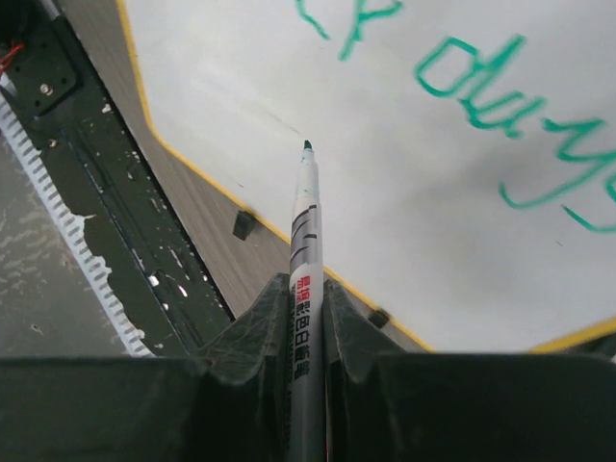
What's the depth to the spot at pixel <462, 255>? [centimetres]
23.7
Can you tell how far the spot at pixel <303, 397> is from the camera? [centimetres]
9.5
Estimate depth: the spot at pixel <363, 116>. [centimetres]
21.0
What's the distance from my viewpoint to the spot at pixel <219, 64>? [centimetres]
25.2
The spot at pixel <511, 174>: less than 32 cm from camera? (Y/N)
Y.
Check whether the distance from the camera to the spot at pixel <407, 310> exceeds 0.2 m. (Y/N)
Y.
